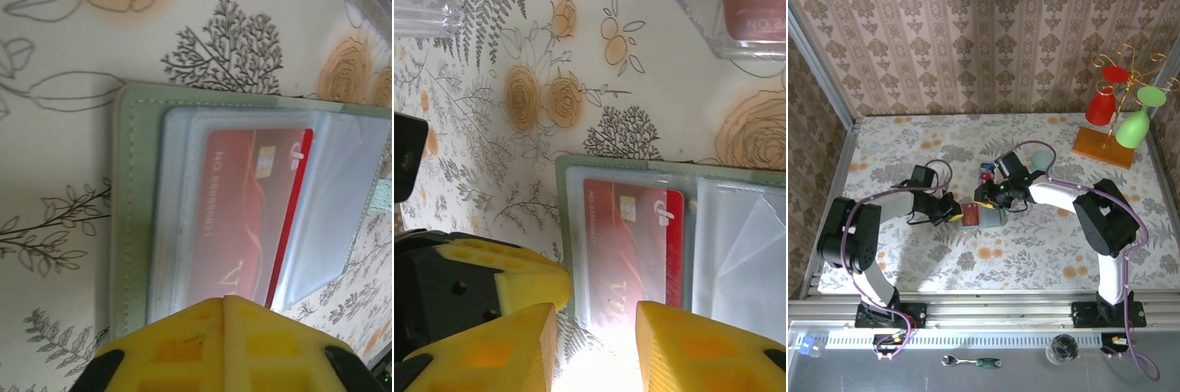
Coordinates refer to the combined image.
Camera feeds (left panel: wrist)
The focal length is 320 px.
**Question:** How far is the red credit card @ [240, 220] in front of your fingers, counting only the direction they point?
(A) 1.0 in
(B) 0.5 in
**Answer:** A

